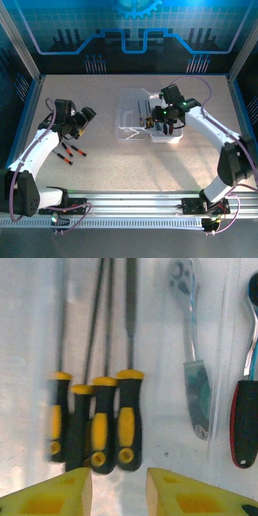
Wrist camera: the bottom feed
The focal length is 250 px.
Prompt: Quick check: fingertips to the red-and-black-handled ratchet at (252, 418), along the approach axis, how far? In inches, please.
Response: 3.4 in

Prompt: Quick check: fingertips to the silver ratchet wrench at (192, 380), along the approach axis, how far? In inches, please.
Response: 4.4 in

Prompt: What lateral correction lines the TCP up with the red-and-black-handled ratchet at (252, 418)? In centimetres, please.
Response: 10.1 cm right

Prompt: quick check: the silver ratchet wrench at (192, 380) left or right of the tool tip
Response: Right

